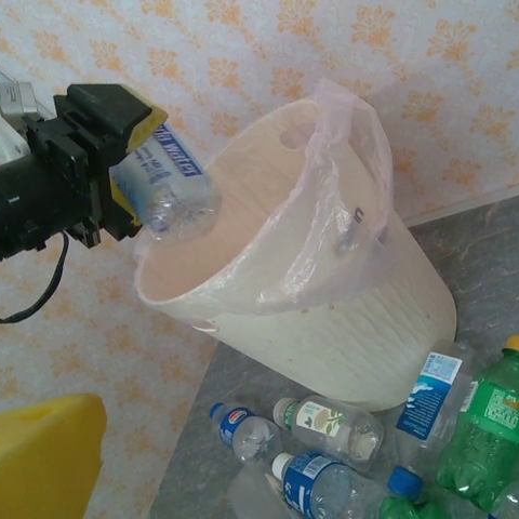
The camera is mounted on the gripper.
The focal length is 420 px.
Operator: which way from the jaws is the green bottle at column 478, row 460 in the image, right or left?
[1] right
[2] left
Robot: [1] right
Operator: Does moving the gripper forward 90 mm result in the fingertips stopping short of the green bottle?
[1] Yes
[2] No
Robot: [1] Yes
